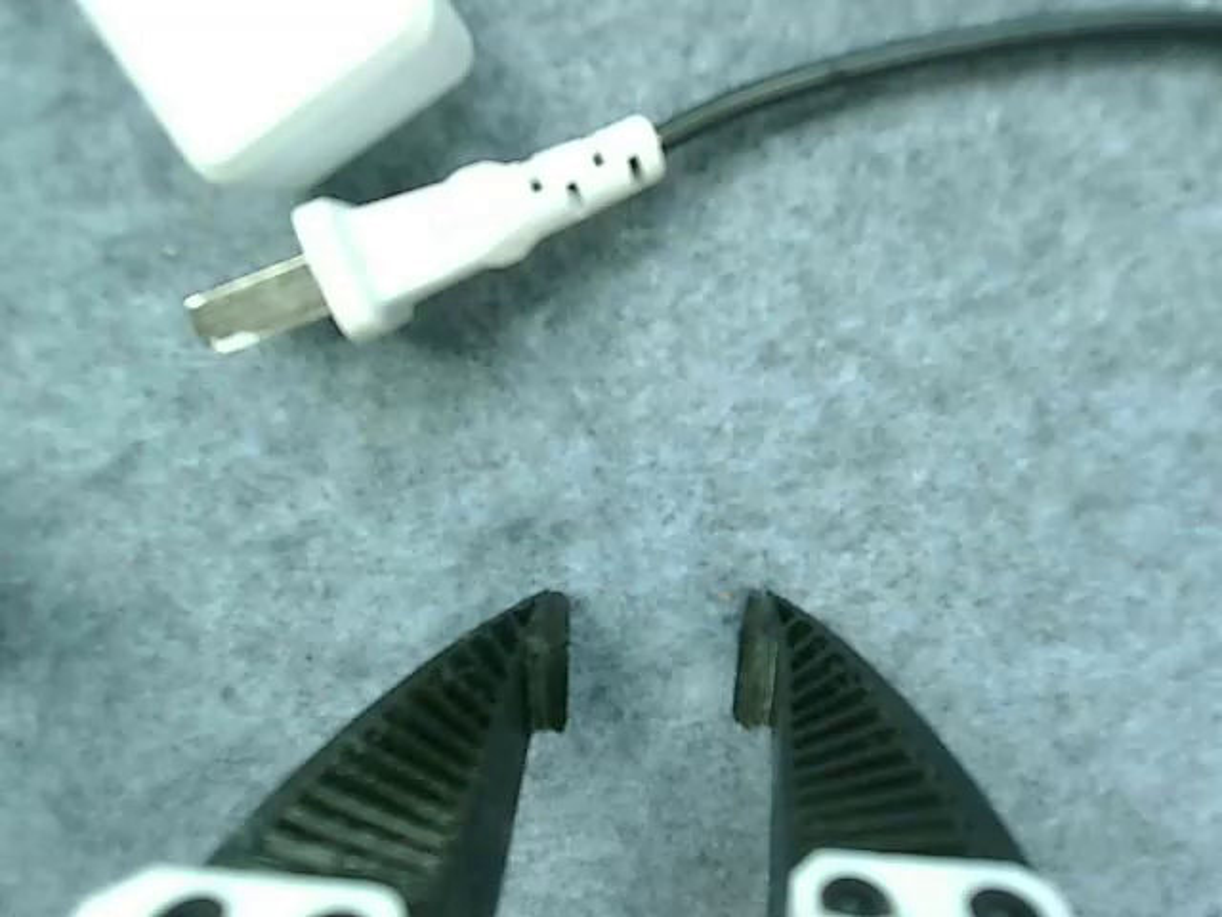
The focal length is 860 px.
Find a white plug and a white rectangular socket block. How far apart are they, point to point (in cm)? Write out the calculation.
White plug: at (379, 256), depth: about 8.8 cm
White rectangular socket block: at (270, 90), depth: about 8.2 cm
Gap in the image plane: about 1.7 cm
Depth gap = 8.8 - 8.2 = 0.6 cm
Total distance = sqrt(gap in the image plane^2 + depth gap^2) = sqrt(1.7^2 + 0.6^2) = 1.8 cm
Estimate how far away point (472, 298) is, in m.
0.109
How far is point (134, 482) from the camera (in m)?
0.117
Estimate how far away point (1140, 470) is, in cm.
11.5
